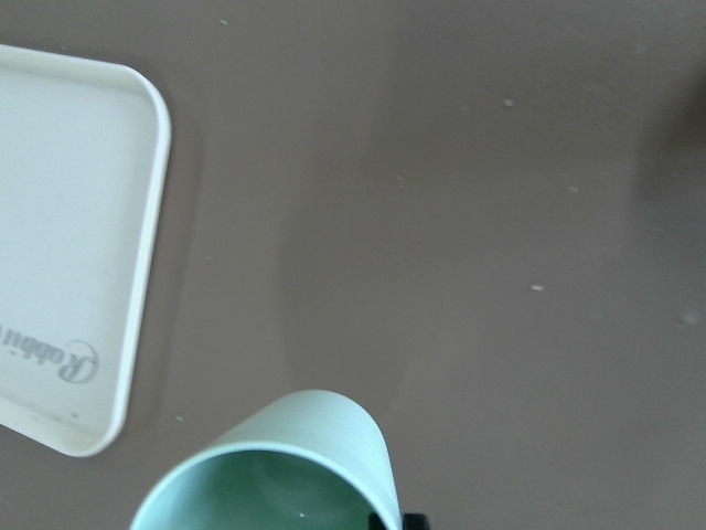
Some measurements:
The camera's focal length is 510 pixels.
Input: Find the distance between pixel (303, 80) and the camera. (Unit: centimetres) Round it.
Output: ~25 centimetres
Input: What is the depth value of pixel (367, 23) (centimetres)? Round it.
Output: ~24 centimetres
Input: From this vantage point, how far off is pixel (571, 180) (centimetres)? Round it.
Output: ~22 centimetres
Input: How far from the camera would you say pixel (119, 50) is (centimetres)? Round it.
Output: ~28 centimetres
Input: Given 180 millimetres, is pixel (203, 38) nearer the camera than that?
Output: no
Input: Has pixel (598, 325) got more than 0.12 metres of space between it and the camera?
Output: yes
